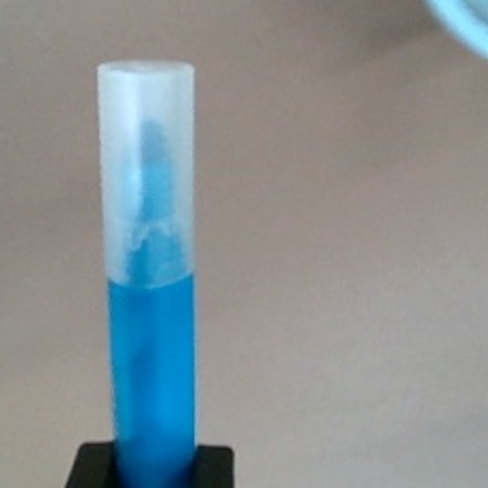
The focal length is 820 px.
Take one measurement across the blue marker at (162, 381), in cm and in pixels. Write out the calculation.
Physical size ≈ 1.4 cm
Edge pixels: (112, 381), (192, 381)
Size in pixels = 192 − 112 = 80 px
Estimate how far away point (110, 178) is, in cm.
13.3
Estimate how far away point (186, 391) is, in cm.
14.4
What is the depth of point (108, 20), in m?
0.31
